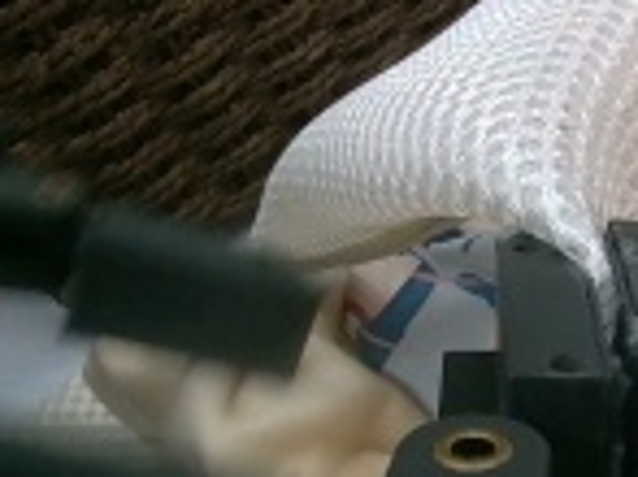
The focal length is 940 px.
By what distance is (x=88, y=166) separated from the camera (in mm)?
270

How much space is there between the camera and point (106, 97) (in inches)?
10.47

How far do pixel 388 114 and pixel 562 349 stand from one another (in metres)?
0.088

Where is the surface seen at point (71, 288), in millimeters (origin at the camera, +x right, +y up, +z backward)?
(-38, -8, -164)

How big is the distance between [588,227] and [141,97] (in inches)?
6.94

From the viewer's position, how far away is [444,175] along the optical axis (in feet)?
0.474

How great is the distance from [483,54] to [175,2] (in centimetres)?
12.5

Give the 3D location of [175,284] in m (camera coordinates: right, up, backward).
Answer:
(-0.022, -0.008, -0.164)

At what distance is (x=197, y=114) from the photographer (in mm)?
280

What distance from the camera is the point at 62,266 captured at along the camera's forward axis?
16.3cm

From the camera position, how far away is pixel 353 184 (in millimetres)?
171

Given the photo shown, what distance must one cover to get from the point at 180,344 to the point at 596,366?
97 millimetres

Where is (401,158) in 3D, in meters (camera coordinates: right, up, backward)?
(0.014, 0.013, -0.159)

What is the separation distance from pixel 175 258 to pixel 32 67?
0.111 metres

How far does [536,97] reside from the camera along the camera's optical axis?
145 millimetres

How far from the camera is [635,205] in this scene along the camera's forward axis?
0.154 meters

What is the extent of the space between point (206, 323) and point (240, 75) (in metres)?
0.131

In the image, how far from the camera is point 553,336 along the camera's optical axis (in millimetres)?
88
